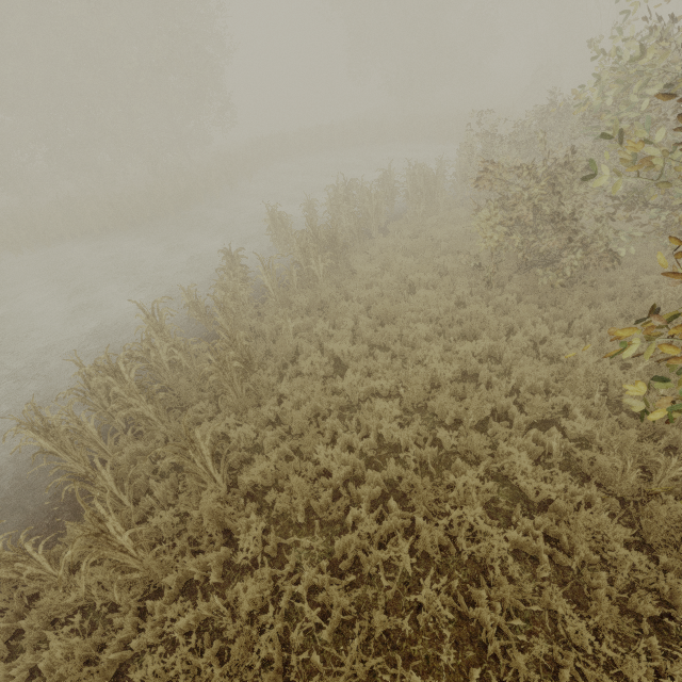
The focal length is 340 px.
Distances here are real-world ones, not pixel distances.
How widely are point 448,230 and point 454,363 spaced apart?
260 inches

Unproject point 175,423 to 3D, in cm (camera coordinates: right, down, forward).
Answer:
(-321, 160, 661)

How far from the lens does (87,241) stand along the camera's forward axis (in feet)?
61.8

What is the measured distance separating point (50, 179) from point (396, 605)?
111 feet

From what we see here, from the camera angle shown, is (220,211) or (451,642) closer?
(451,642)

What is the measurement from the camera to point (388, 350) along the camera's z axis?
8.03 m

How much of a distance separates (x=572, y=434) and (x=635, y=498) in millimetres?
1168

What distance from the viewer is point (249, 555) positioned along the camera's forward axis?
4.46 metres

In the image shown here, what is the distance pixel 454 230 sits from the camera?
455 inches

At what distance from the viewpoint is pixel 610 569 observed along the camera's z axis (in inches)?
165

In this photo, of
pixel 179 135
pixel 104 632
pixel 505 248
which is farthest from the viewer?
pixel 179 135

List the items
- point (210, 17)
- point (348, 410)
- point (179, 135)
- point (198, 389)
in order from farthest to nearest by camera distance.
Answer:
point (179, 135) > point (210, 17) > point (198, 389) > point (348, 410)

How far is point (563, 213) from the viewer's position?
25.6ft

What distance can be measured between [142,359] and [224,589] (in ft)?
16.4

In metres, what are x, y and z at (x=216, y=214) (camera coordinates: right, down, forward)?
(-6.98, -7.10, 19.17)

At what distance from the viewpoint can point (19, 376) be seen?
964 centimetres

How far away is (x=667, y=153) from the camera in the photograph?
11.1 feet

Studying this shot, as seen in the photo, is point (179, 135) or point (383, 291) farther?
point (179, 135)

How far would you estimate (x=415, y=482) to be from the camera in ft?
16.3

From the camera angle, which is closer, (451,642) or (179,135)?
(451,642)
